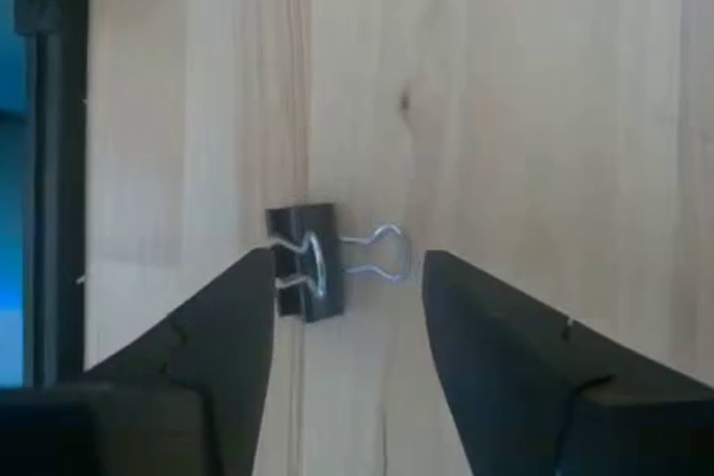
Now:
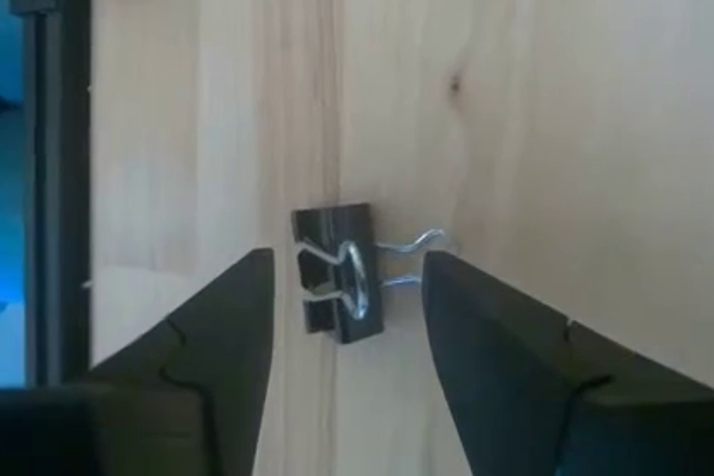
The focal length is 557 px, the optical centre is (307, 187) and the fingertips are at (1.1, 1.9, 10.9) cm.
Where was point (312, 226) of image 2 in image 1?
[283, 223]
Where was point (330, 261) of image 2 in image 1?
[296, 251]
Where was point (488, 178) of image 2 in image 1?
[432, 181]
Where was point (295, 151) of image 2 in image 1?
[269, 158]
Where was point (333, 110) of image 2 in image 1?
[301, 121]
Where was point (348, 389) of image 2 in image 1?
[314, 365]
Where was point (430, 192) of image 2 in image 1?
[384, 193]
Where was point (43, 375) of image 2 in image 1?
[40, 373]
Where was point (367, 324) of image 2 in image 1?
[328, 305]
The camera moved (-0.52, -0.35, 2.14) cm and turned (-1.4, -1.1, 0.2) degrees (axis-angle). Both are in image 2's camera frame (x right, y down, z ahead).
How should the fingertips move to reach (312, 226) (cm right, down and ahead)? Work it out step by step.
Same point in image 1: (283, 223)
Lens distortion: small
With the camera's turn undone = (283, 223) rotated by (1.4, 1.1, -0.2) degrees = (294, 209)
Parallax in x = 294 − 312 = -18 px
Pixels from centre = 294 − 307 = -13 px
Depth = (focal length × move right − pixels from centre × move ahead) / parallax = (557 × (-0.52) − (-13) × 2.14) / (-18) = (-289.64 − (-27.82)) / (-18) = -261.82 / (-18) = 14.5 cm
Right of the camera = (x − centre x) × depth / focal length = (312 − 307) × 14.5 / 557 = 0.1 cm
Down from the camera = (y − centre y) × depth / focal length = (226 − 187) × 14.5 / 557 = 1.0 cm
From the fingertips = (right, down, depth) − fingertips = (0.1, 1.0, 14.5) − (1.1, 1.9, 10.9) = (-1.0, -0.9, 3.6) cm
Between the fingers? no
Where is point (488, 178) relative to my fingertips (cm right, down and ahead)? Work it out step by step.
Same point in image 1: (432, 181)
Lens distortion: small
With the camera's turn undone = (432, 181) rotated by (1.4, 1.1, -0.2) degrees = (443, 167)
Parallax in x = 443 − 488 = -45 px
Pixels from centre = 443 − 307 = 136 px
Depth = (focal length × move right − pixels from centre × move ahead) / parallax = (557 × (-0.52) − 136 × 2.14) / (-45) = (-289.64 − 291.04) / (-45) = -580.68 / (-45) = 12.9 cm
Right of the camera = (x − centre x) × depth / focal length = (488 − 307) × 12.9 / 557 = 4.2 cm
Down from the camera = (y − centre y) × depth / focal length = (178 − 187) × 12.9 / 557 = -0.2 cm
From the fingertips = (right, down, depth) − fingertips = (4.2, -0.2, 12.9) − (1.1, 1.9, 10.9) = (3.1, -2.1, 2.0) cm
Between the fingers? no
